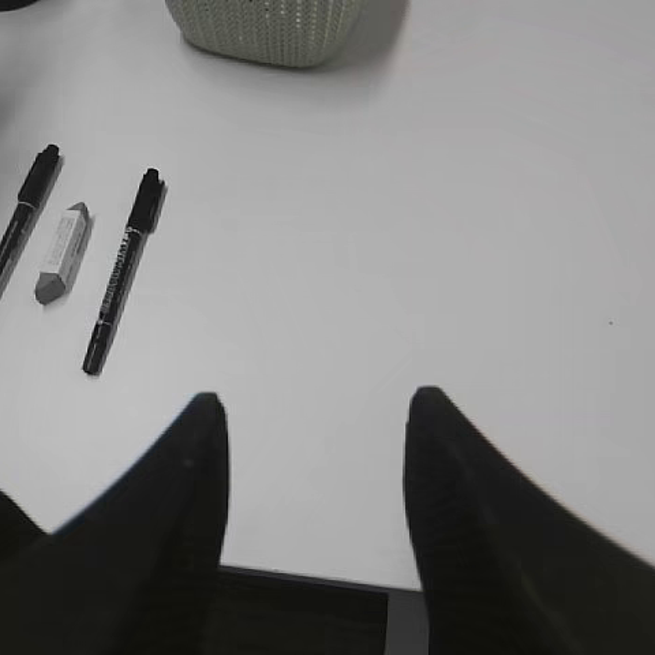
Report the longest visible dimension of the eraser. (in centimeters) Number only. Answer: 6.3
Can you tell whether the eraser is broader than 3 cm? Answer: No.
